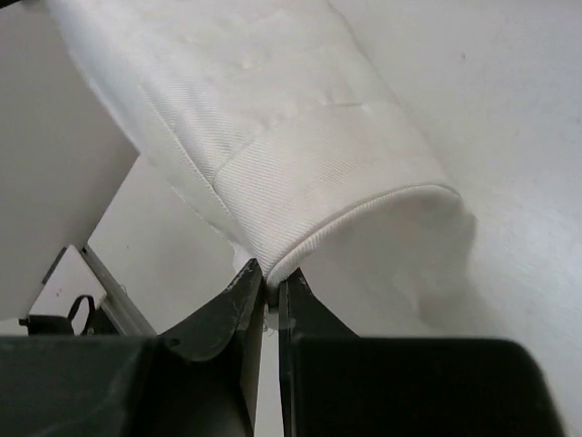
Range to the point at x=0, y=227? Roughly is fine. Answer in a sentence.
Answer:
From the viewpoint of this photo, the point at x=0, y=227 is 70 centimeters away.
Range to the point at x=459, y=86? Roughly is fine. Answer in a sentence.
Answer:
From the viewpoint of this photo, the point at x=459, y=86 is 46 centimeters away.
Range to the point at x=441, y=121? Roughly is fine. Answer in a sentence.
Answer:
From the viewpoint of this photo, the point at x=441, y=121 is 46 centimeters away.
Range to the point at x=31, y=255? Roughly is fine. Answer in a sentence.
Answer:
From the viewpoint of this photo, the point at x=31, y=255 is 76 centimeters away.
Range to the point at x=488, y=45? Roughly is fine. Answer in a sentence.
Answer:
From the viewpoint of this photo, the point at x=488, y=45 is 46 centimeters away.
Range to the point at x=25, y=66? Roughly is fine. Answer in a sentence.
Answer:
From the viewpoint of this photo, the point at x=25, y=66 is 63 centimeters away.
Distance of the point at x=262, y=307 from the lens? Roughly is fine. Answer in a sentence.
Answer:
The point at x=262, y=307 lies at roughly 12 centimeters from the camera.
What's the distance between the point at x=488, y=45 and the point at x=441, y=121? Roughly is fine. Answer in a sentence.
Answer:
The distance of the point at x=488, y=45 from the point at x=441, y=121 is about 10 centimeters.
